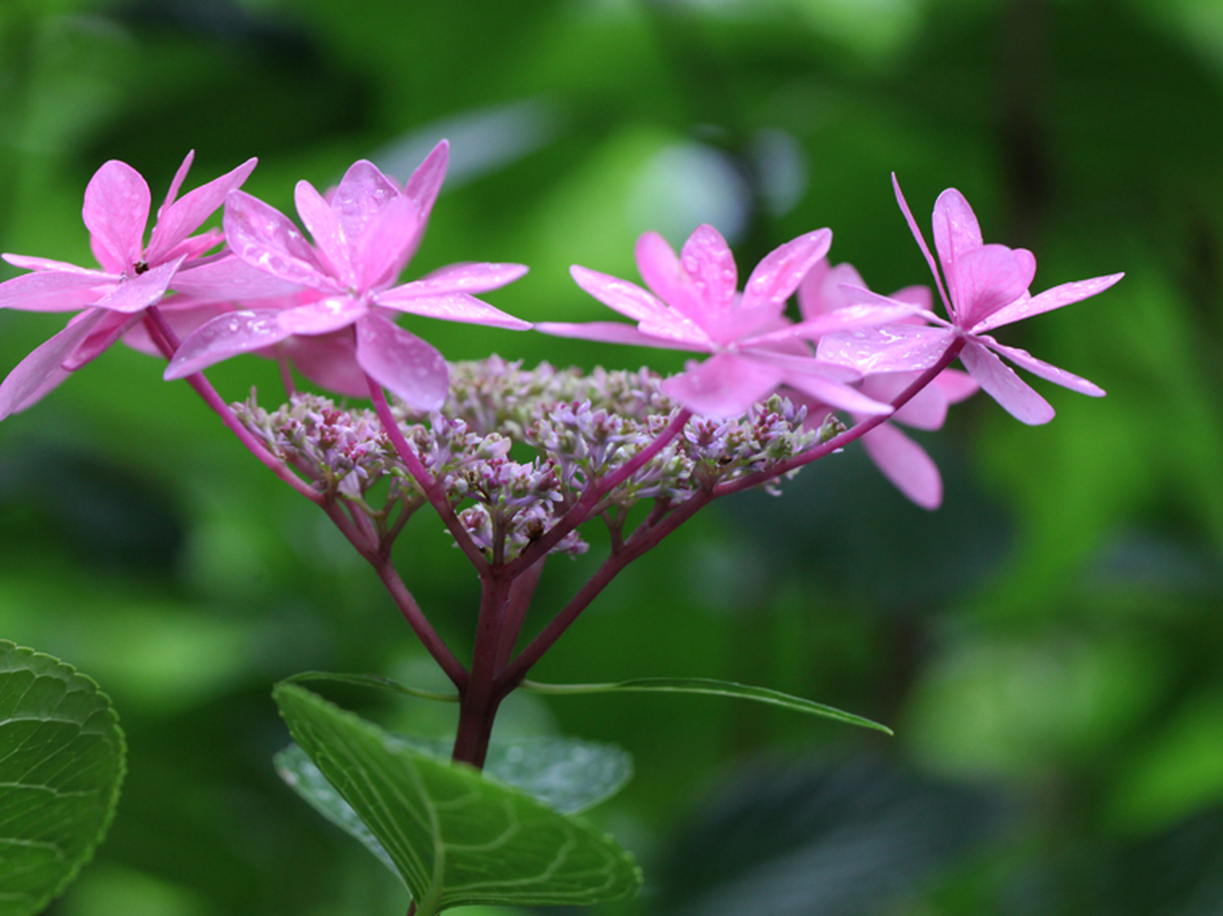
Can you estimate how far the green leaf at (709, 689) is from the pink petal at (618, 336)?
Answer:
approx. 0.042 m
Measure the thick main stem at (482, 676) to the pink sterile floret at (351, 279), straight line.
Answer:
approx. 0.050 m
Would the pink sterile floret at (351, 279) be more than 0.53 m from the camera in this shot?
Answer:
no
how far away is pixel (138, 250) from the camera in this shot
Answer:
approx. 0.263 m
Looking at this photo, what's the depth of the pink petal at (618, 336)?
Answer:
approx. 0.240 m
